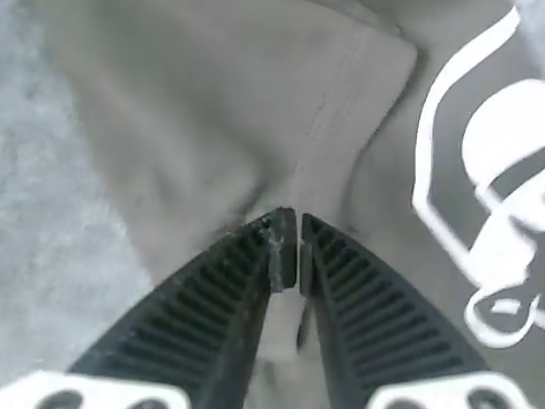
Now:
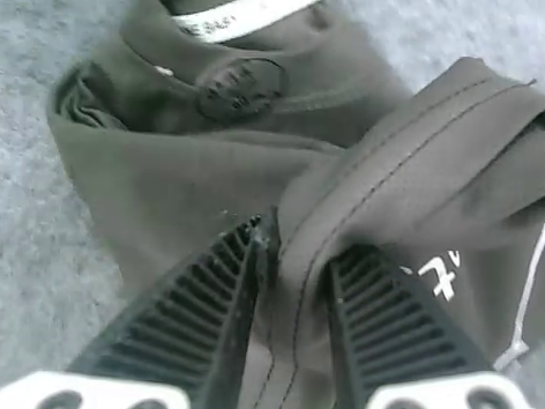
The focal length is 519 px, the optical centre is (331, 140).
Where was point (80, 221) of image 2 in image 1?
[28, 39]
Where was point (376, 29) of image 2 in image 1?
out of view
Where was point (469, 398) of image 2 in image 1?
on the gripper
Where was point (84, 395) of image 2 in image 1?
on the gripper
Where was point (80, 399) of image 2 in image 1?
on the gripper
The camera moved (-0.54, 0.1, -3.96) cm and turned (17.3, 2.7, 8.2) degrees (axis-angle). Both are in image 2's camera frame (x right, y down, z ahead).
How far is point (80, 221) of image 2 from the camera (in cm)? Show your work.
Match in image 1: (28, 39)
Lens distortion: small
Corrected for the turn = (28, 39) rotated by (-17.3, -2.7, -8.2) degrees = (-6, 243)
Shift in x = -6 - 80 = -86 px
Pixels from centre = -6 - 331 = -337 px
Depth = (focal length · move right - pixels from centre · move ahead) / shift = (519 · (-0.54) - (-337) · (-3.96)) / (-86) = (-280.26 - 1334.52) / (-86) = -1614.78 / (-86) = 18.8 cm
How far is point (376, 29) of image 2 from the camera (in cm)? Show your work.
Match in image 1: out of view, so can't triangulate
Depth by eye ≈ 20.2 cm
